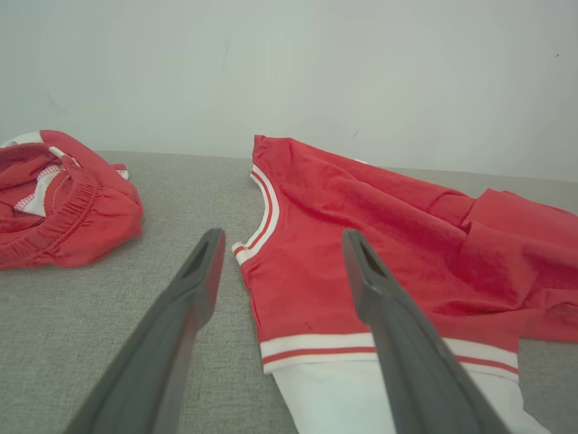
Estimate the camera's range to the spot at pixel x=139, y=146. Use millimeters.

Depth: 574 millimeters.

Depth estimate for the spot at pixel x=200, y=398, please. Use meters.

Maybe 0.157 meters.

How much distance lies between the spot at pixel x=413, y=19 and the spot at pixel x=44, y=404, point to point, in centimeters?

Just about 68.5 centimeters.

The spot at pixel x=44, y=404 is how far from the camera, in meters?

Estimated at 0.143 meters.

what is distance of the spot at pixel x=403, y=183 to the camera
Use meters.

It's about 0.311 meters away.

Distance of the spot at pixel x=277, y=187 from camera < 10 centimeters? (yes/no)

no

